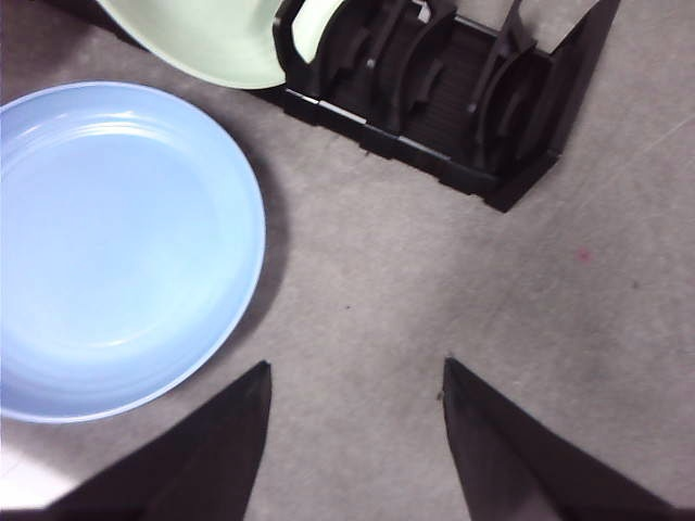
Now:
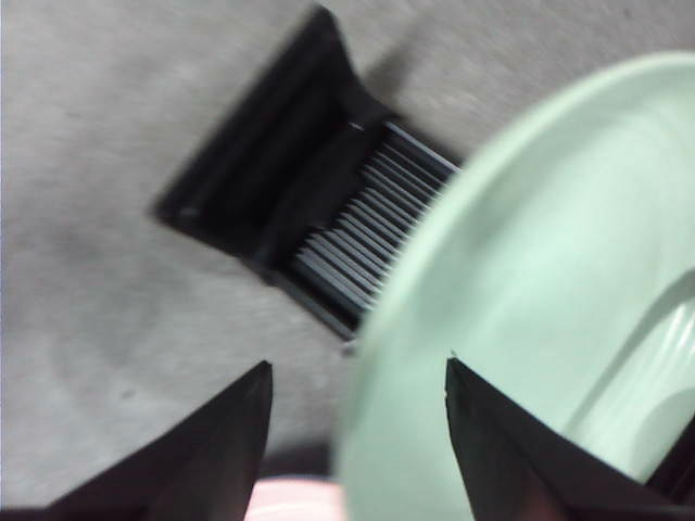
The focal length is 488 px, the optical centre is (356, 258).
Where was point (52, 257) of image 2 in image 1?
out of view
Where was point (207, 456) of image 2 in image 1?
on the gripper
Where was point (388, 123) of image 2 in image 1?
out of view
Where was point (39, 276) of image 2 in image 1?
out of view
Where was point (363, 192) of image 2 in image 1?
out of view
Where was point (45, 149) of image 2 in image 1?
out of view
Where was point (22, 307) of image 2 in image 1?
out of view
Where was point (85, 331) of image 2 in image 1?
out of view
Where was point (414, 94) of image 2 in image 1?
out of view
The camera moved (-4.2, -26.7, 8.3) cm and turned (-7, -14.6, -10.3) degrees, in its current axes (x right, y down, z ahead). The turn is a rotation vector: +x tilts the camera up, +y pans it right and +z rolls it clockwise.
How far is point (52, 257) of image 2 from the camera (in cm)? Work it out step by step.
Match in image 1: out of view, so can't triangulate
Depth by eye ~ 29.7 cm
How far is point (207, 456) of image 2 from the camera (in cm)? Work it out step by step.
Match in image 1: it moves with the camera, so can't triangulate
Depth by eye ~ 8.3 cm
